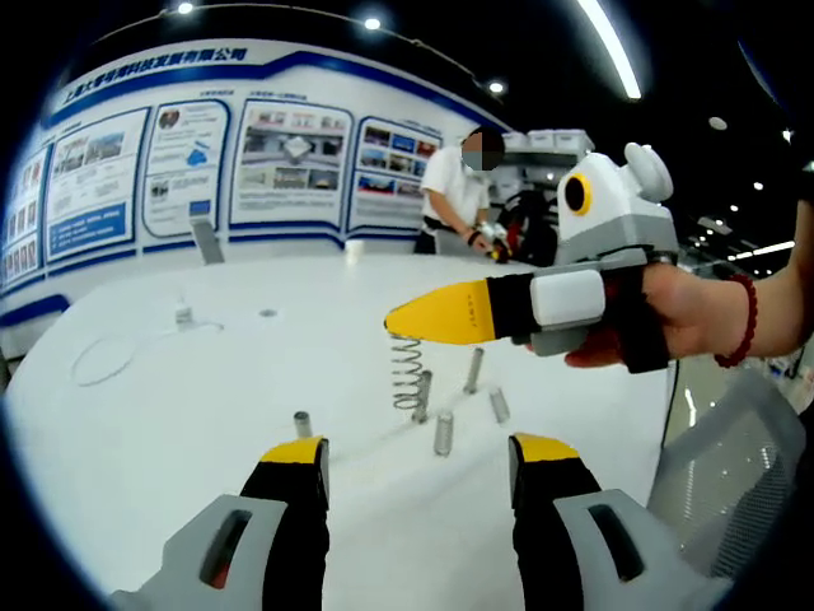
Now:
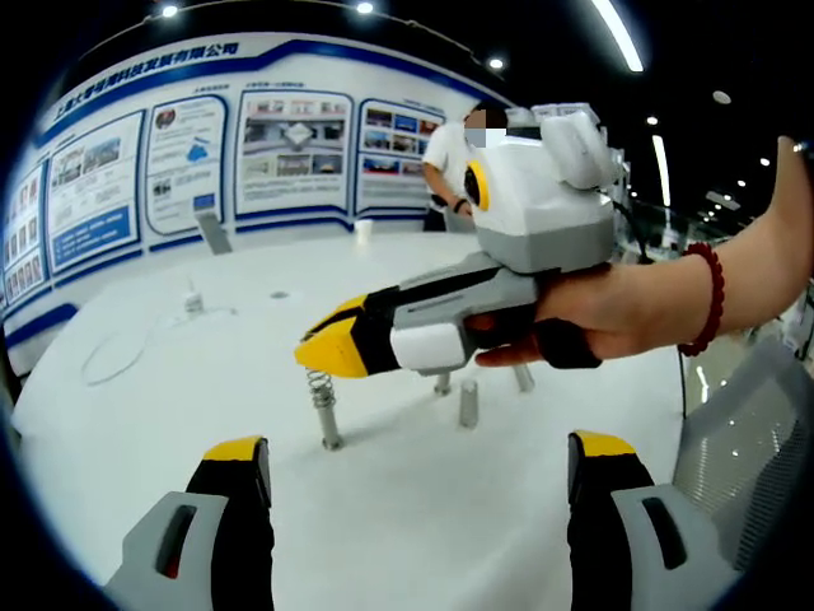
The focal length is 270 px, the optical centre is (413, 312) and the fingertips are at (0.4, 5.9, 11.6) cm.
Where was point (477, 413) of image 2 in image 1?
[452, 442]
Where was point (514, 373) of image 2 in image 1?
[490, 405]
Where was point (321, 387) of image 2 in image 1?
[300, 412]
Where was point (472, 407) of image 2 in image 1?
[448, 436]
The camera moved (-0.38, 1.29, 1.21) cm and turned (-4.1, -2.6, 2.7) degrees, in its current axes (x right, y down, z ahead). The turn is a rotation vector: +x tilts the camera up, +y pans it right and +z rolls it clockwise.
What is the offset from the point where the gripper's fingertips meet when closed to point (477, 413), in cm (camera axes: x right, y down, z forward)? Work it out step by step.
Same point in image 1: (452, 442)
Lens distortion: small
Corrected for the turn = (452, 442) rotated by (4.1, 2.6, -2.7) degrees = (469, 418)
Disparity in x = 469 - 477 = -8 px, too small to triangulate
Depth: about 22.5 cm
Right of the camera: about 5.7 cm
Down from the camera: about 9.1 cm
Offset = (right, down, depth) - fingertips = (5.7, 9.1, 22.5) - (0.4, 5.9, 11.6) = (5.3, 3.2, 10.9) cm
Would the fingertips close on that exact spot? no
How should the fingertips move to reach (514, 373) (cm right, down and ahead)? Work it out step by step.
Same point in image 1: (490, 405)
Lens distortion: small
Corrected for the turn = (490, 405) rotated by (4.1, 2.6, -2.7) degrees = (505, 381)
Disparity in x = 505 - 514 = -9 px, too small to triangulate
Depth: about 29.0 cm
Right of the camera: about 11.6 cm
Down from the camera: about 7.1 cm
Offset = (right, down, depth) - fingertips = (11.6, 7.1, 29.0) - (0.4, 5.9, 11.6) = (11.2, 1.2, 17.4) cm
Would the fingertips close on that exact spot? no
